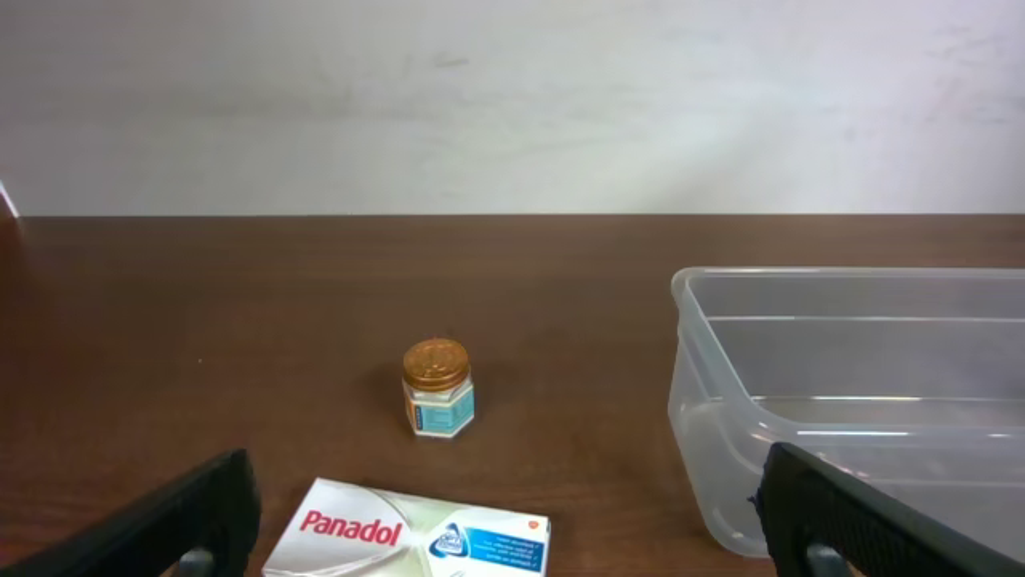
the container seen at (856, 363) distance from the jar seen at (436, 361): 0.284 m
the jar width estimate: 0.041 m
the jar tip-to-tip length: 0.060 m
